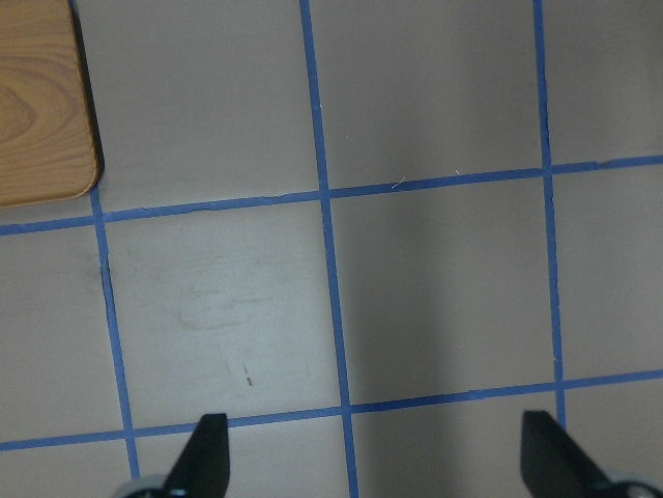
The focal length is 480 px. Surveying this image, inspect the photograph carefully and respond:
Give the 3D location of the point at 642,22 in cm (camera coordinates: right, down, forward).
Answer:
(32.6, -24.0, 50.5)

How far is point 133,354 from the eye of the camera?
52.3cm

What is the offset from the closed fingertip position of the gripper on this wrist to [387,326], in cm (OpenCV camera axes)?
(4.5, 2.8, 36.7)

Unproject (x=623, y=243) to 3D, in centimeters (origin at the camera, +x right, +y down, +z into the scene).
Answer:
(31.6, -0.5, 52.6)

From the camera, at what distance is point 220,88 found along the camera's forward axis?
0.501 metres

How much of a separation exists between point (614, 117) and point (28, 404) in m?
0.711

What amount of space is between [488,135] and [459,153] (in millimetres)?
36

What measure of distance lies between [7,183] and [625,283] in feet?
2.213

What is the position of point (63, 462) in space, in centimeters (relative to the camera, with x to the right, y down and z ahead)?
(-30.4, 23.9, 53.2)

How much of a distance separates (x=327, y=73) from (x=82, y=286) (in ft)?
1.140

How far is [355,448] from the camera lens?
54.0cm

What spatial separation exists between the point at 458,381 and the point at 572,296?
0.516ft

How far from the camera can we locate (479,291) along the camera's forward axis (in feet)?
1.728

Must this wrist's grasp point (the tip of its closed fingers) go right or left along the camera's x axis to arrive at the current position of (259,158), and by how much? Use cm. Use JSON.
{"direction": "left", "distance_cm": 9.3}

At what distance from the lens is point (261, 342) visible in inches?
20.70

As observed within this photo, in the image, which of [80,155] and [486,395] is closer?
[80,155]

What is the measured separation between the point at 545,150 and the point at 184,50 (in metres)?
0.395

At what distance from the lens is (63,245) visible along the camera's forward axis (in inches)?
20.11

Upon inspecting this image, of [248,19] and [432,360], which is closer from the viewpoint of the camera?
[248,19]

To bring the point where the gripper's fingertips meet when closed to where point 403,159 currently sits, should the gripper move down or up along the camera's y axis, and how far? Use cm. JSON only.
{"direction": "up", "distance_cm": 15.3}

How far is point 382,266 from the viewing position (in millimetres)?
522

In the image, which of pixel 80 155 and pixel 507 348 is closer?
pixel 80 155

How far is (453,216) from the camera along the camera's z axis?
1.702ft

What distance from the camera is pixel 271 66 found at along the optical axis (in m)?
0.500

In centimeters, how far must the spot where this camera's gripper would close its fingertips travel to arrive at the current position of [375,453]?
41.9
